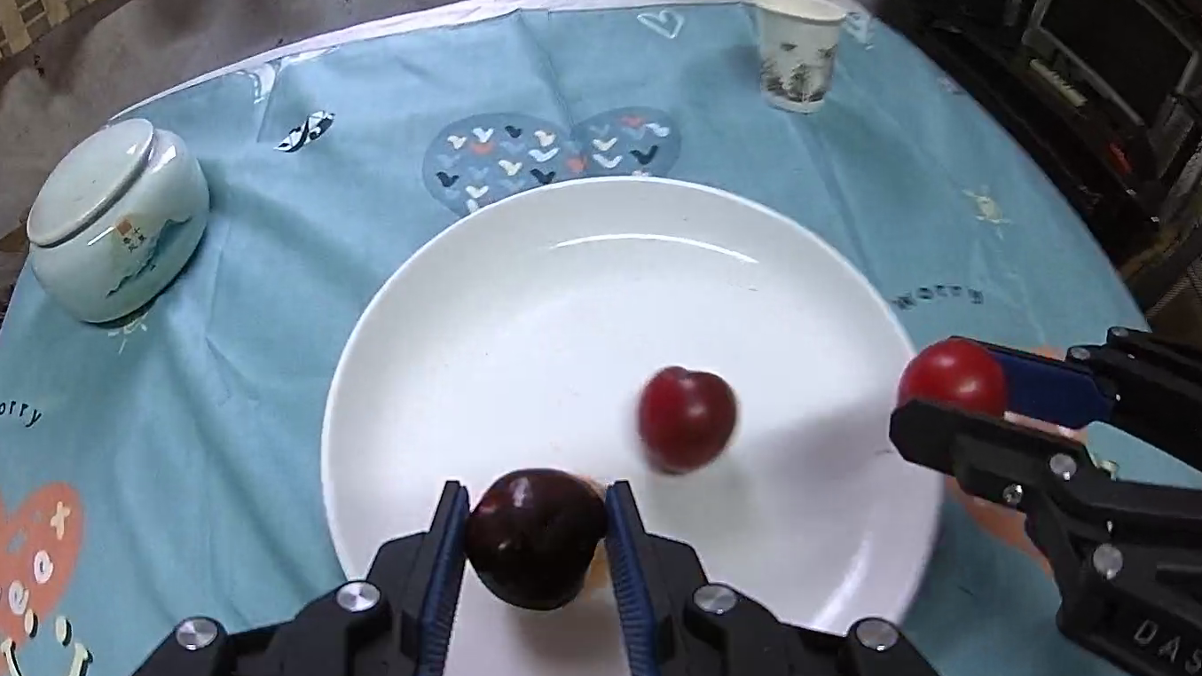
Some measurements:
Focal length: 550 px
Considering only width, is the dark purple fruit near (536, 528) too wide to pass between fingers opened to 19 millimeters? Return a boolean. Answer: true
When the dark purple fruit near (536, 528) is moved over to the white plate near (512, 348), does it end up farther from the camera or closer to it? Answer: farther
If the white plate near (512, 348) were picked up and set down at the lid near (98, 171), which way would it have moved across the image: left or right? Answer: left
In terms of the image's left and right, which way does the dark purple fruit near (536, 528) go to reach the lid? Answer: left
